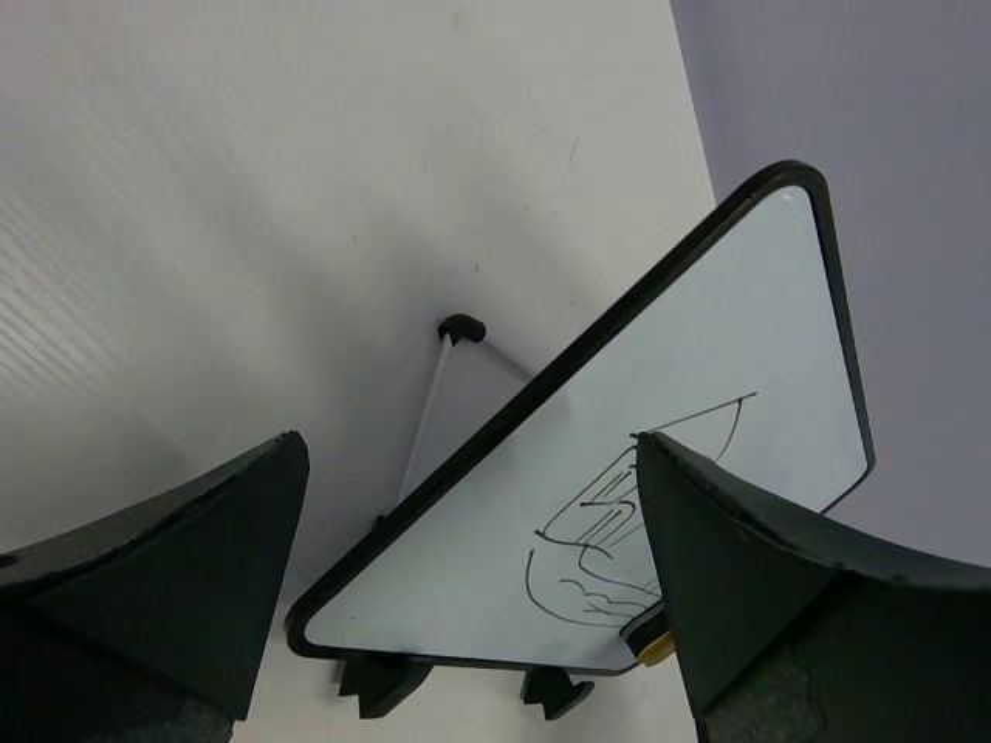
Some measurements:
need to line the fingers up with the drawing, which way, left or right?
My answer: right.

To center the gripper on the whiteboard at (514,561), go left or right?
Right!

How far past the fingertips, in the pointing direction, is the whiteboard? Answer in cm.
1.0 cm along the approach axis.

What's the forward offset of the drawing from the fingertips along the tool axis? Answer in cm.
The drawing is 2.2 cm ahead.

